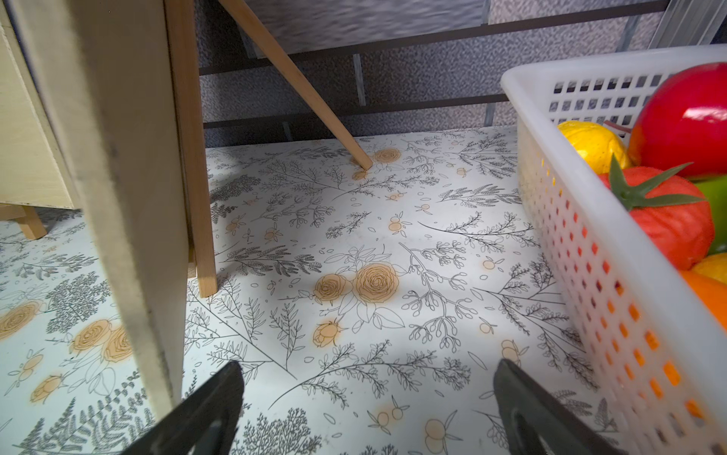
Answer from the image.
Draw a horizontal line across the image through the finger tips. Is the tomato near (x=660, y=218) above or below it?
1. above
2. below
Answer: 1
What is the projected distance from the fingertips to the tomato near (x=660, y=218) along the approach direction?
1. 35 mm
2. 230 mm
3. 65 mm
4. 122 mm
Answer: 3
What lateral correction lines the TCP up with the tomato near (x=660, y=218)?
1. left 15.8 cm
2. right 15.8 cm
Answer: 2
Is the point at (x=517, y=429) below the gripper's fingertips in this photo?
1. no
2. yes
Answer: 2
